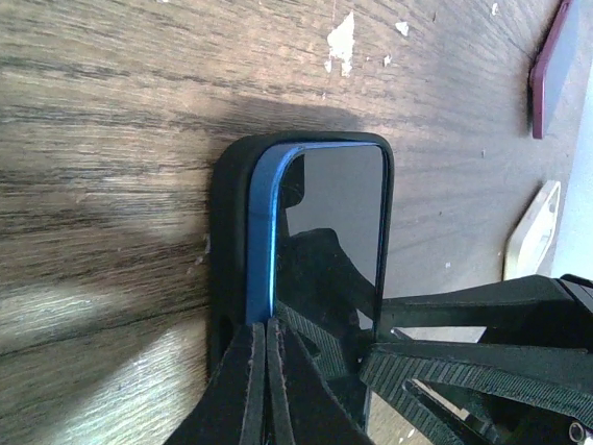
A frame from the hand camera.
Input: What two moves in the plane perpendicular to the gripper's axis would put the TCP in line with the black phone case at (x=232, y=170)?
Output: 0.3 in left, 1.5 in up
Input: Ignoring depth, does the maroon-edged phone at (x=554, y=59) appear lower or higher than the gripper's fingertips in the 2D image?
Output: higher
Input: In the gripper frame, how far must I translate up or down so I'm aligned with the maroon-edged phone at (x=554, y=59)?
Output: 1.4 in up
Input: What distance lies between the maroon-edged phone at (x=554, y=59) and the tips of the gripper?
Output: roughly 14.3 in
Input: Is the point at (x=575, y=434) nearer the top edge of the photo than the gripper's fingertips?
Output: no
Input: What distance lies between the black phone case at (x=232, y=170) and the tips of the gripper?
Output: roughly 1.7 in
